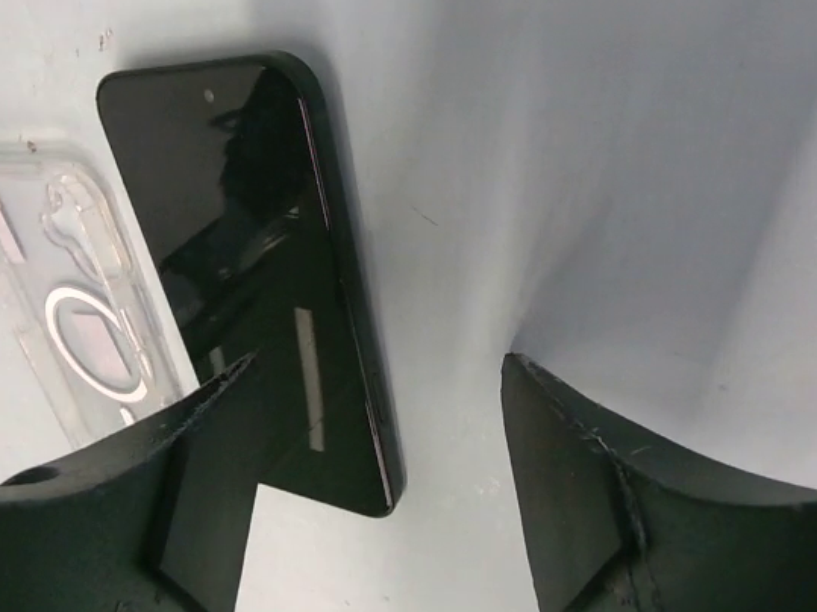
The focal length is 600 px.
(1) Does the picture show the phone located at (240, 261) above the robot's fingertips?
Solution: yes
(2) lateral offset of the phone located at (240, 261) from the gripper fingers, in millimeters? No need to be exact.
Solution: left: 40 mm
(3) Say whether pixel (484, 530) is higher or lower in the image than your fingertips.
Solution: lower
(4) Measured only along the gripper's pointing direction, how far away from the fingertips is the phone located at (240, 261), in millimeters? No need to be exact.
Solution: 30 mm
